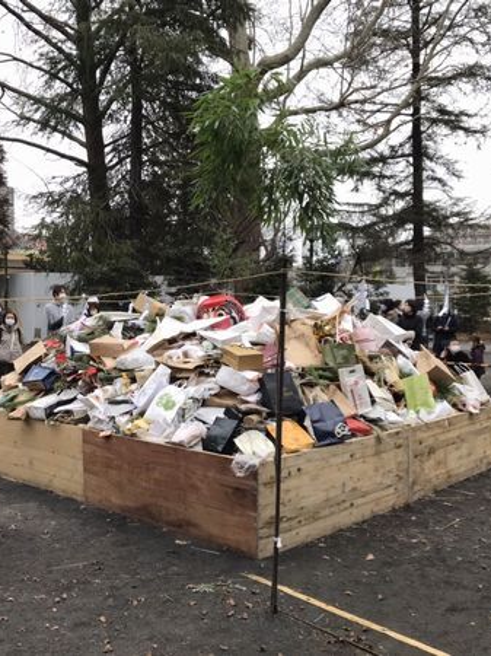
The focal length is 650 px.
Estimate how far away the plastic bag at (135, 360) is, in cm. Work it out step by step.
Endpoints: (115, 361), (154, 360)
Actual size ≈ 36.1 cm
Size in the image = √((154 − 115)² + (361 − 360)²) = 39 px
Distance = focal length × actual size / size in the image = 650 × 36.1 / 39 = 601.7 cm
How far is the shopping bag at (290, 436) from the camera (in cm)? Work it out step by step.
Endpoints: (266, 424), (314, 444)
Actual size ≈ 37.1 cm
Size in the image = √((314 − 266)² + (444 − 424)²) = 52 px
Distance = focal length × actual size / size in the image = 650 × 37.1 / 52 = 463.8 cm
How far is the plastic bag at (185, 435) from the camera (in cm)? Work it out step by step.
Endpoints: (172, 434), (206, 434)
Actual size ≈ 24.3 cm
Size in the image = 206 − 172 = 34 px
Distance = focal length × actual size / size in the image = 650 × 24.3 / 34 = 464.6 cm
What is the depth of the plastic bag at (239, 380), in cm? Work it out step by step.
Endpoints: (215, 377), (259, 386)
Actual size ≈ 35.3 cm
Size in the image = √((259 − 215)² + (386 − 377)²) = 45 px
Distance = focal length × actual size / size in the image = 650 × 35.3 / 45 = 509.9 cm
